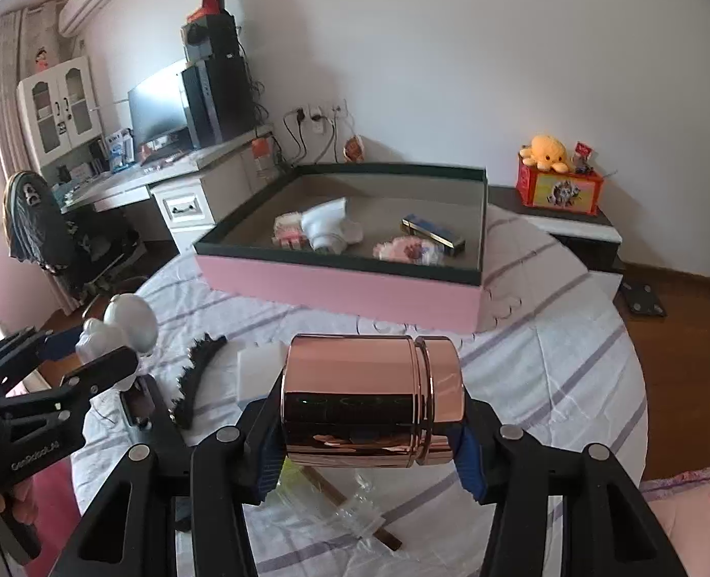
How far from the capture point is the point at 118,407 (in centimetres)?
20.9

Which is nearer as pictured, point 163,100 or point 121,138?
point 163,100

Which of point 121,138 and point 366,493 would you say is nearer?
point 366,493

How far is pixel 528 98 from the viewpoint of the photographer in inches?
37.19

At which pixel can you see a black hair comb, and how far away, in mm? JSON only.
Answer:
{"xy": [193, 379], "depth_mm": 222}

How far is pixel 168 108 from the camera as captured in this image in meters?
1.191

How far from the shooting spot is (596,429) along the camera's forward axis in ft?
0.479

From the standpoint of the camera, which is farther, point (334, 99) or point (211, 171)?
point (334, 99)

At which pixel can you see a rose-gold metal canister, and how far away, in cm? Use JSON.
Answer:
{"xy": [372, 399], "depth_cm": 8.5}

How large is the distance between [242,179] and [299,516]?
1.253 m

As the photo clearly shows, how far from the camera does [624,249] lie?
3.804 feet

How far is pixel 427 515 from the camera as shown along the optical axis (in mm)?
134

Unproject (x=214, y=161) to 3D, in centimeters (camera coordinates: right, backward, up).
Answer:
(-53.2, -103.7, 48.0)

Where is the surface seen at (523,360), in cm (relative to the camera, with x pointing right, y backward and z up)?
(12.3, -20.3, -5.2)

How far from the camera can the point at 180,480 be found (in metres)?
0.061

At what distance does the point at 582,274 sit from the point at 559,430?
0.604 feet

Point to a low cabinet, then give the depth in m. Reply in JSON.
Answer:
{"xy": [577, 226], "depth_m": 0.909}

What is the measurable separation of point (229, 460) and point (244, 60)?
59.67 inches

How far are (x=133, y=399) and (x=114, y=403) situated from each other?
0.123ft

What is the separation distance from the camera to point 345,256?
0.775 ft
